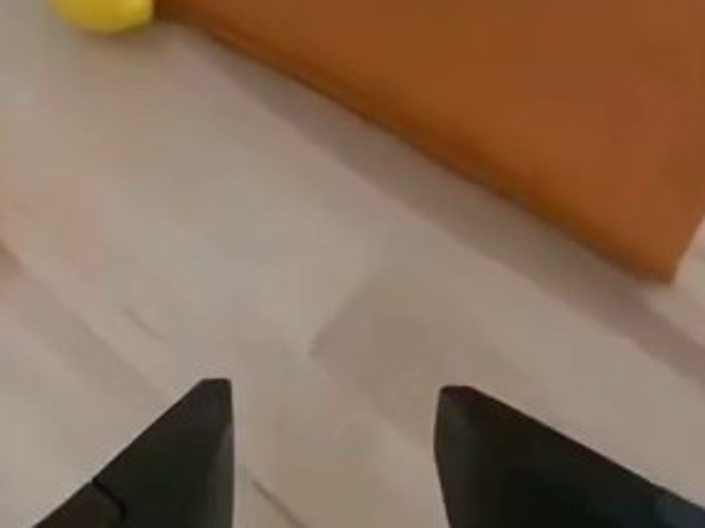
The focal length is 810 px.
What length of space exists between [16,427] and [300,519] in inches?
4.38

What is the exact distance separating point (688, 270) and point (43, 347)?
0.24 m

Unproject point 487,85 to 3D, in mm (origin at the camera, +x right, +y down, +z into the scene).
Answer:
(50, -69, 323)

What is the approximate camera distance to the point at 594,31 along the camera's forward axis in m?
0.33

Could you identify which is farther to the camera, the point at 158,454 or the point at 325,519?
the point at 325,519

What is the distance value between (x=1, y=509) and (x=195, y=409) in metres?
0.23

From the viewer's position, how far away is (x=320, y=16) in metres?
0.33

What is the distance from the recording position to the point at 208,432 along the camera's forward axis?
0.09 metres

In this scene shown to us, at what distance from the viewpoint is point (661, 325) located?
30.9 cm

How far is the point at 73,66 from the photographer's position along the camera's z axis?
328mm

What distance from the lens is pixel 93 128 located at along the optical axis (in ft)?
1.05

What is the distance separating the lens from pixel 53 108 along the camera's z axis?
322mm

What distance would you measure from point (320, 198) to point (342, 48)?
0.198 ft

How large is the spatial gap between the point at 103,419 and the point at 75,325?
38 mm

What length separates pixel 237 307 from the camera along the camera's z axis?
0.30 meters

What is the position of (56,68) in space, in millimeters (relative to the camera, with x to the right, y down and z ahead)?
(-124, -82, 327)

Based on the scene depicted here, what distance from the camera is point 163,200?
1.029ft

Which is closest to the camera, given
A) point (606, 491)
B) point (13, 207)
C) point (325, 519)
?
point (606, 491)

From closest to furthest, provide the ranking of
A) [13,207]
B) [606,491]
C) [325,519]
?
[606,491], [325,519], [13,207]

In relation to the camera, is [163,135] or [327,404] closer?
[327,404]

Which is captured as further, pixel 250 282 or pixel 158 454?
pixel 250 282

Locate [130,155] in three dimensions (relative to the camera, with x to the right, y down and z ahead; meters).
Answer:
(-0.090, -0.044, 0.318)

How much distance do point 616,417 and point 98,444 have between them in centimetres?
18.8
